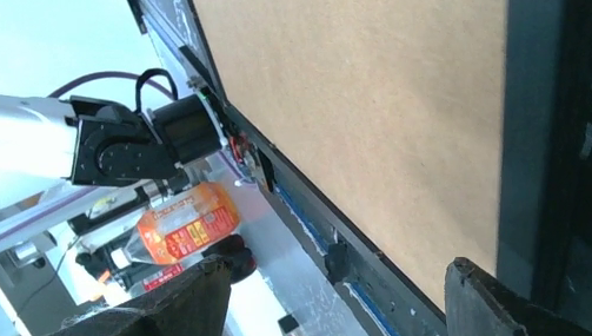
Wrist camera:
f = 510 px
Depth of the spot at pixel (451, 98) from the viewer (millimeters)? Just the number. 151
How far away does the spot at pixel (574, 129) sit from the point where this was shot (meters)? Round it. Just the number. 0.12
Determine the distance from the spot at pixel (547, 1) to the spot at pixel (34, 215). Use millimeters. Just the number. 858
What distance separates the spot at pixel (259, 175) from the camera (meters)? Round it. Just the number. 0.50
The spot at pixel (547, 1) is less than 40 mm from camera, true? No
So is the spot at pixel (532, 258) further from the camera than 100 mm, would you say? Yes
